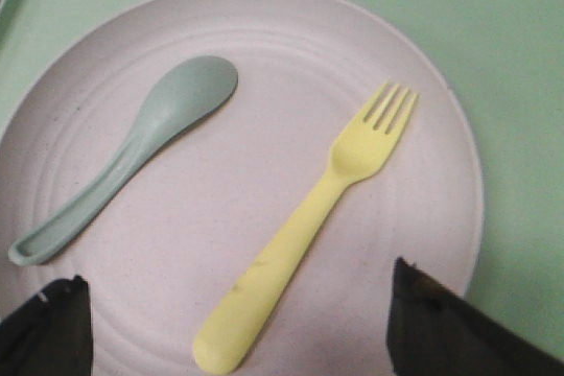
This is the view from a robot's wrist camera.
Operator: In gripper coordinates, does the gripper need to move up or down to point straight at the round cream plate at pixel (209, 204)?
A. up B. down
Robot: B.
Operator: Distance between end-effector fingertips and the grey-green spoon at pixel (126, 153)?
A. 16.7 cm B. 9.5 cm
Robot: A.
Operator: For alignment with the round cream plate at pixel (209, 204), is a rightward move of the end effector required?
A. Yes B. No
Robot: B.
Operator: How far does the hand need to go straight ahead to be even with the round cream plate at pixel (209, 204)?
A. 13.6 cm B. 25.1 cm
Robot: A.
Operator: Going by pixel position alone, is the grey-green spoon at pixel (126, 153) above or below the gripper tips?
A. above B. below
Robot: A.
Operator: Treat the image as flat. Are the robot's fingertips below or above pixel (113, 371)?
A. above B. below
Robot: A.
